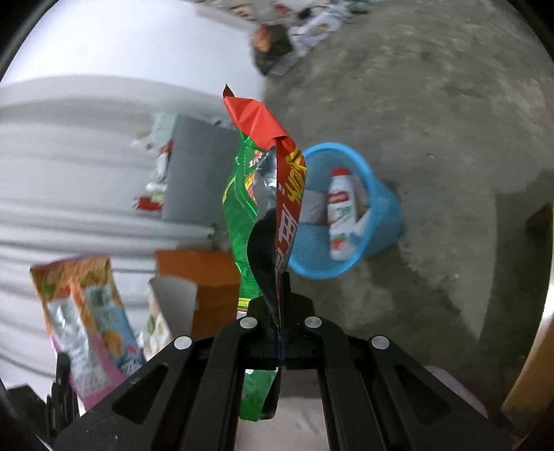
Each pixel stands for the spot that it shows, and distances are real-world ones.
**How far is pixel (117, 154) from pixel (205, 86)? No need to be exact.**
27 inches

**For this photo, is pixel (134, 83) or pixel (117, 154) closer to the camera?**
Pixel (134, 83)

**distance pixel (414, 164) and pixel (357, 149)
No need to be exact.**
7 inches

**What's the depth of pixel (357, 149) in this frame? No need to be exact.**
22 inches

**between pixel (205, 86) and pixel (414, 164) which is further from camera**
Pixel (205, 86)

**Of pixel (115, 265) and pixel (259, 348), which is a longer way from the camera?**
Pixel (115, 265)

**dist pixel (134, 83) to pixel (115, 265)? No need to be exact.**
41 inches

